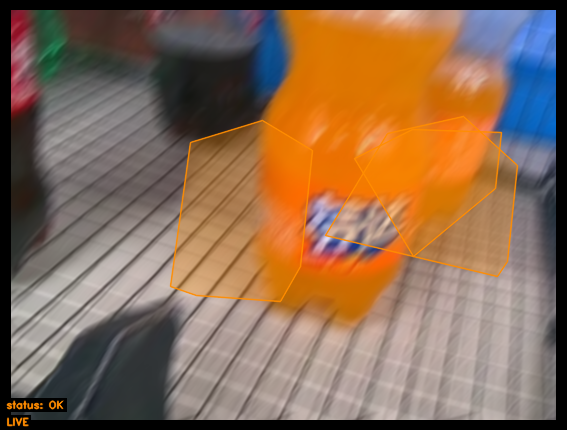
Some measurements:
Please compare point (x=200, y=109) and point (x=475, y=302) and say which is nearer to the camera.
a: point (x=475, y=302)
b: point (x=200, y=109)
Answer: a
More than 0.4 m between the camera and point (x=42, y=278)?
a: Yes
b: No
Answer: b
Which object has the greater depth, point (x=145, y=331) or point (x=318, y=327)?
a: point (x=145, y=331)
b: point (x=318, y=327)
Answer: b
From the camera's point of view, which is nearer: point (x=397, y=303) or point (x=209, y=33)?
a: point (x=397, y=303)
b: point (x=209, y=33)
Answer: a
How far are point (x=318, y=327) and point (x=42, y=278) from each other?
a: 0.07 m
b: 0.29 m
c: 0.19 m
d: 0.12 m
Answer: d
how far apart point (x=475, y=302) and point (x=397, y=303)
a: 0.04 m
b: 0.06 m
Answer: a
